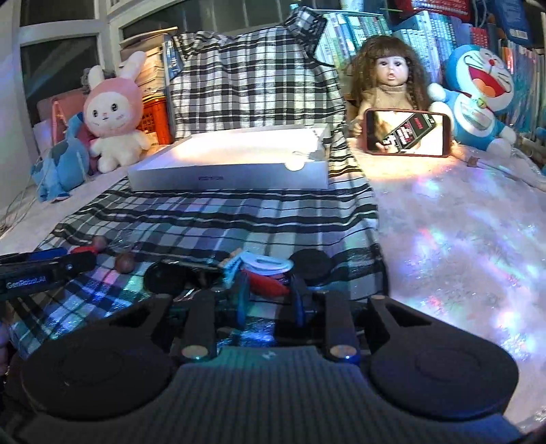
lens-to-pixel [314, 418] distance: 3.6cm
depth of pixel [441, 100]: 37.2cm
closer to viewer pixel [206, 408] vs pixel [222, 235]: pixel [206, 408]
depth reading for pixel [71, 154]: 43.6cm
